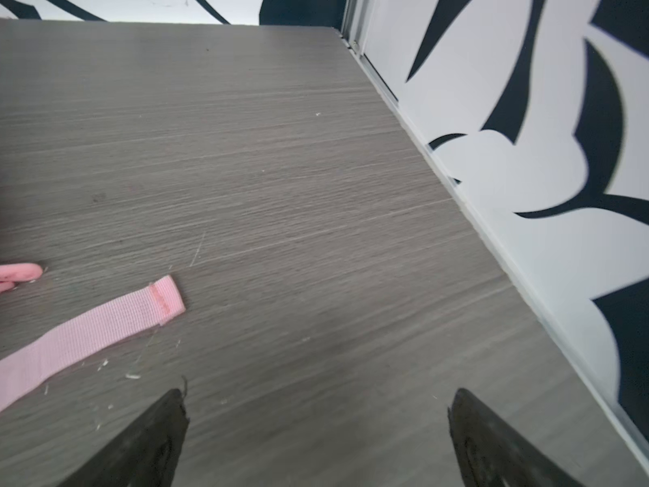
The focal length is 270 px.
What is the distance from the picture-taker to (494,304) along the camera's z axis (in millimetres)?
220

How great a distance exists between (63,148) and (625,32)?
433 millimetres

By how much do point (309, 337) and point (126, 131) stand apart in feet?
0.773

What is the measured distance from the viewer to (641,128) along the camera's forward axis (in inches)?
7.78

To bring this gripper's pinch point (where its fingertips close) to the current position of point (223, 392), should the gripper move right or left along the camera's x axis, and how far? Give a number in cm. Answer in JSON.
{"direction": "left", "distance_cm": 5.6}

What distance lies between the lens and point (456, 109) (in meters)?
0.332

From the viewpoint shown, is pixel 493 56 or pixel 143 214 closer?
pixel 143 214

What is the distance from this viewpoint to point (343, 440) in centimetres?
15.2

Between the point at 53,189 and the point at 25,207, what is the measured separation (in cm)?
2.0

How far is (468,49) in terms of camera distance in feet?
0.996

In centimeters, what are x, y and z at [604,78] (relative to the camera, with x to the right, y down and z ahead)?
(21.4, -11.8, 21.0)

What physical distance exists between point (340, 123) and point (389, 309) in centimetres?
20.5

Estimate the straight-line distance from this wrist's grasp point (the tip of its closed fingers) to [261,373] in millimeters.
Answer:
80

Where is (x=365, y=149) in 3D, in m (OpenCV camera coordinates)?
(0.044, -0.093, 0.291)

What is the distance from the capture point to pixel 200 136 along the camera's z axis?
0.257 m

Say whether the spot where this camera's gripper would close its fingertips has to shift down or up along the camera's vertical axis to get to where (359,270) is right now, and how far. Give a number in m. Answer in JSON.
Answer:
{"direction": "up", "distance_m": 0.031}

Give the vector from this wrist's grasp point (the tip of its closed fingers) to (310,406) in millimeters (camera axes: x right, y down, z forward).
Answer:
(-7, 37, 64)

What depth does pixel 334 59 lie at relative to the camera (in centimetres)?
38.3

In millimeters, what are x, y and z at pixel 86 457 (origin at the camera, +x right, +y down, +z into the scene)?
(-115, 97, 131)

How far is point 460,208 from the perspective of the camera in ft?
0.899

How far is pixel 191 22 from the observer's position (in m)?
0.380

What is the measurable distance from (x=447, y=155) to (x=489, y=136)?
0.059m

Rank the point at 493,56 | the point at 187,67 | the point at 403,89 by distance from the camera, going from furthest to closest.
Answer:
the point at 403,89 → the point at 187,67 → the point at 493,56

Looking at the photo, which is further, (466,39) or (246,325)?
(466,39)

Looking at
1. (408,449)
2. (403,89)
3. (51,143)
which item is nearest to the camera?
(408,449)

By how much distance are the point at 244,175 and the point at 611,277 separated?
12.65 inches
